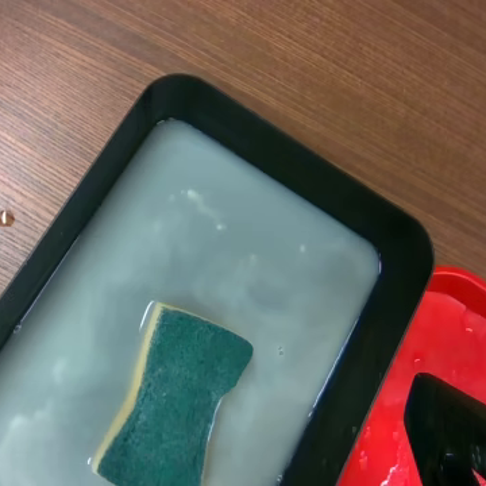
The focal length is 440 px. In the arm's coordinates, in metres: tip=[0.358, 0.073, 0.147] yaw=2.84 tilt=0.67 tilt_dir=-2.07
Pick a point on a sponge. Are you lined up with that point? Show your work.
Sponge: pixel (195, 357)
Where the gripper would land if it went straight down: (146, 360)
Error right in the picture ~ 0.024 m
Error up in the picture ~ 0.002 m
Picture right, in the arm's axes = (cos(yaw), sin(yaw)) = (cos(2.84), sin(2.84)) = (-0.955, 0.297)
Picture up, in the arm's axes = (-sin(yaw), cos(yaw)) = (-0.297, -0.955)
Move = error right * picture right + error up * picture up = 0.024 * (-0.955, 0.297) + 0.002 * (-0.297, -0.955) = (-0.024, 0.005) m
Goal = tip + move = (0.358, 0.073) + (-0.024, 0.005) = (0.334, 0.078) m
Length of the move = sqrt((-0.024)**2 + 0.005**2) = 0.025 m
Lined up (within 0.02 m)? 0.025 >= 0.02, so no
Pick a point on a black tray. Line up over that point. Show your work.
Black tray: pixel (180, 96)
Where the gripper would land if it went straight down: (146, 360)
Error right in the picture ~ 0.016 m
Error up in the picture ~ 0.148 m
Picture right, in the arm's axes = (cos(yaw), sin(yaw)) = (cos(2.84), sin(2.84)) = (-0.955, 0.297)
Picture up, in the arm's axes = (-sin(yaw), cos(yaw)) = (-0.297, -0.955)
Move = error right * picture right + error up * picture up = 0.016 * (-0.955, 0.297) + 0.148 * (-0.297, -0.955) = (-0.059, -0.137) m
Goal = tip + move = (0.358, 0.073) + (-0.059, -0.137) = (0.299, -0.064) m
Length of the move = sqrt((-0.059)**2 + (-0.137)**2) = 0.149 m
Lined up before the move (within 0.02 m)? 0.149 >= 0.02, so no
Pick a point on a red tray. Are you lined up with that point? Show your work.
Red tray: pixel (479, 342)
Where the gripper would land if it went straight down: (146, 360)
Error right in the picture ~ 0.216 m
Error up in the picture ~ 0.010 m
Picture right, in the arm's axes = (cos(yaw), sin(yaw)) = (cos(2.84), sin(2.84)) = (-0.955, 0.297)
Picture up, in the arm's axes = (-sin(yaw), cos(yaw)) = (-0.297, -0.955)
Move = error right * picture right + error up * picture up = 0.216 * (-0.955, 0.297) + 0.010 * (-0.297, -0.955) = (-0.209, 0.055) m
Goal = tip + move = (0.358, 0.073) + (-0.209, 0.055) = (0.149, 0.128) m
Length of the move = sqrt((-0.209)**2 + 0.055**2) = 0.216 m
Lined up (within 0.02 m)? 0.216 >= 0.02, so no
